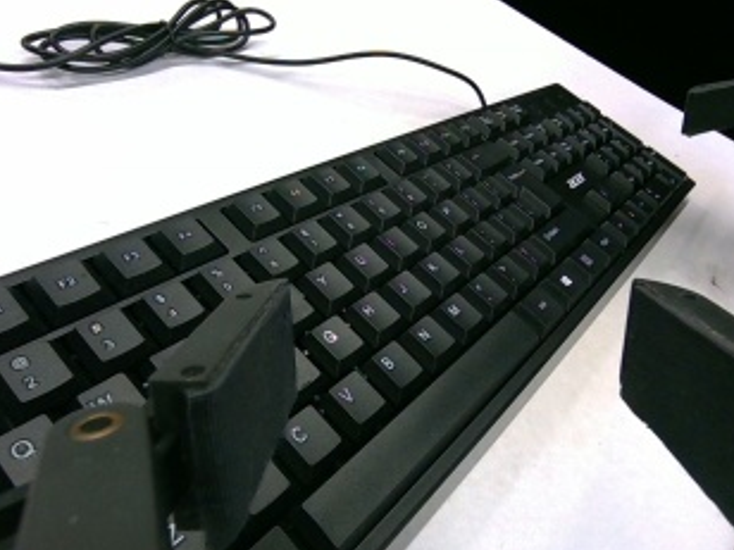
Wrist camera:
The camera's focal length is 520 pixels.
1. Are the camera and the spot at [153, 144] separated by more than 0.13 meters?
Yes.
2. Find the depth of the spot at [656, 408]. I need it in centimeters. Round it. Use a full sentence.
From the lens, the spot at [656, 408] is about 8 centimeters away.
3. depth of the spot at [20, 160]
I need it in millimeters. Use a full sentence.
Seen from the camera, the spot at [20, 160] lies at a depth of 216 millimeters.
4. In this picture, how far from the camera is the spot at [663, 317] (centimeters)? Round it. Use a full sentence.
Seen from the camera, the spot at [663, 317] lies at a depth of 8 centimeters.
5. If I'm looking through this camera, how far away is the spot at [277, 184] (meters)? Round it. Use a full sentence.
Measured from the camera, the spot at [277, 184] is 0.22 meters away.
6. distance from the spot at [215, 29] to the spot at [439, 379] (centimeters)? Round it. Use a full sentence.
The spot at [215, 29] and the spot at [439, 379] are 25 centimeters apart.
